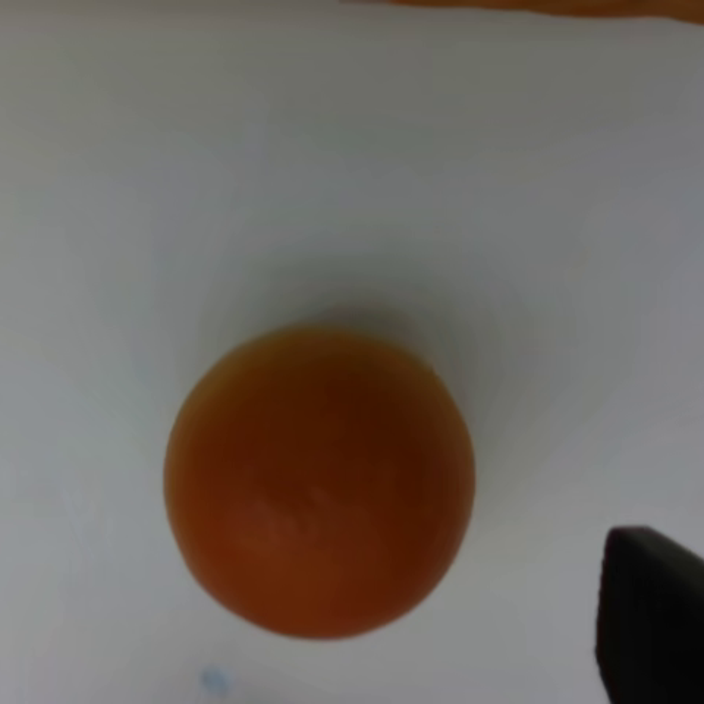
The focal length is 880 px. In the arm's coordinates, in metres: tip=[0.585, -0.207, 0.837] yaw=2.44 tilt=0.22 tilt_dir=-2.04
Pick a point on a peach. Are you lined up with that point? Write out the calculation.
Peach: pixel (317, 475)
Where the gripper would land: (280, 456)
Gap right in the picture ≈ 0.007 m
Gap up in the picture ≈ -0.003 m
Picture right, in the arm's axes = (cos(yaw), sin(yaw)) = (cos(2.44), sin(2.44)) = (-0.764, 0.645)
Picture up, in the arm's axes = (-sin(yaw), cos(yaw)) = (-0.645, -0.764)
Move = gap right × picture right + gap up × picture up = 0.007 × (-0.764, 0.645) + (-0.003) × (-0.645, -0.764) = (-0.003, 0.007) m
Target = tip + move = (0.585, -0.207) + (-0.003, 0.007) = (0.582, -0.200) m
Distance to move = √((-0.003)² + 0.007²) = 0.008 m
Lined up (within 0.02 m)? 0.008 < 0.02, so yes
